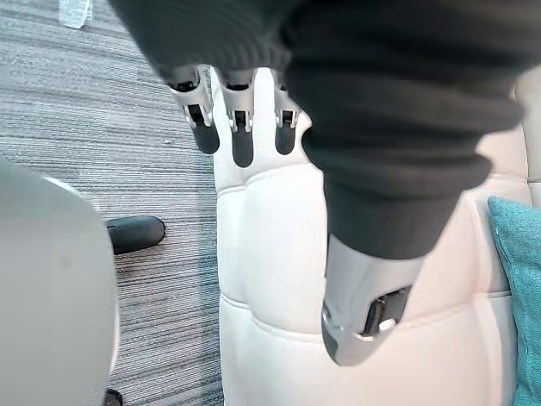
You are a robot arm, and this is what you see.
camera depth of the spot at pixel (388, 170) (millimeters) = 51
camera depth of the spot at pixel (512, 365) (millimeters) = 380
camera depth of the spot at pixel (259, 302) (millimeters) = 295
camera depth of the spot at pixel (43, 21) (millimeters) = 545
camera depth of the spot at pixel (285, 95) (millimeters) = 141
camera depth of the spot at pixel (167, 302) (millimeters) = 567
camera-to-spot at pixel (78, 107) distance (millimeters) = 546
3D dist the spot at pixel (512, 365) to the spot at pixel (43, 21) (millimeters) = 1042
